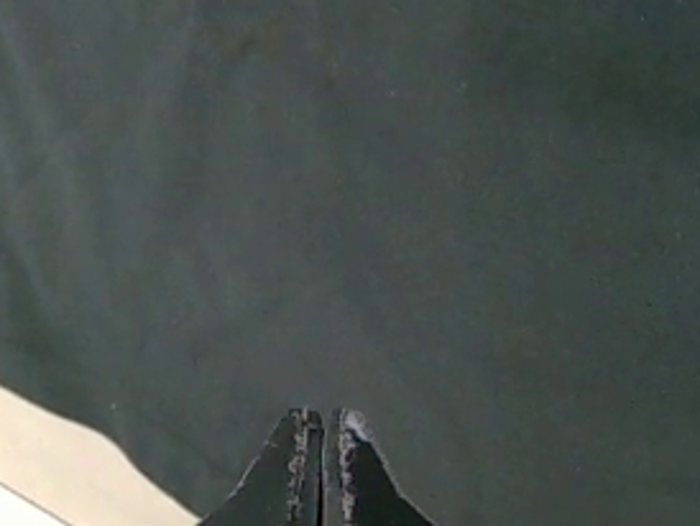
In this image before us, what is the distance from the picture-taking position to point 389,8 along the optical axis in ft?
0.673

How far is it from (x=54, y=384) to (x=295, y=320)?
131mm

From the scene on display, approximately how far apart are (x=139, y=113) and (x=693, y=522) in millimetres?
170

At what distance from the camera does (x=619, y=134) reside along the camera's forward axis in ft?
0.605

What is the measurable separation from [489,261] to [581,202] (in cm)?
2.7

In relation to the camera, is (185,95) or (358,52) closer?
(358,52)

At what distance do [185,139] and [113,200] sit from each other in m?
0.041

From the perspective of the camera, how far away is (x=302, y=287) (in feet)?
0.828

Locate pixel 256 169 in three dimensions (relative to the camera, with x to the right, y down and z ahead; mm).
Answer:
(-23, -23, 248)

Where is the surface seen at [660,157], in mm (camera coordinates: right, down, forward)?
(55, -19, 181)

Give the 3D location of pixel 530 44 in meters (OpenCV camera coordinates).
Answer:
(0.033, -0.041, 0.189)

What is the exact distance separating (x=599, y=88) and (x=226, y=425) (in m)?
0.154

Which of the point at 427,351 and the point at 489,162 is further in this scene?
the point at 427,351

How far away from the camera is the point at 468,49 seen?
19.7 cm

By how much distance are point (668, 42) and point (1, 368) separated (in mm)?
269

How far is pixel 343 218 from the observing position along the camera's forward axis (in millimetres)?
236

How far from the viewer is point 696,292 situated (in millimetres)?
186

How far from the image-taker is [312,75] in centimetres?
22.5

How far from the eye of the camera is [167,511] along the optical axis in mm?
348

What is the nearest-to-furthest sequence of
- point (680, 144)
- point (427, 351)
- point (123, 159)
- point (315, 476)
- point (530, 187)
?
1. point (315, 476)
2. point (680, 144)
3. point (530, 187)
4. point (427, 351)
5. point (123, 159)

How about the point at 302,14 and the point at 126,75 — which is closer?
the point at 302,14

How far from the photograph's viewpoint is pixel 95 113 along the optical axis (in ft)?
0.914

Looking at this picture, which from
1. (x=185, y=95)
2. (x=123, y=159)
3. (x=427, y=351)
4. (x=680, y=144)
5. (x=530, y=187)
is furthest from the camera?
(x=123, y=159)
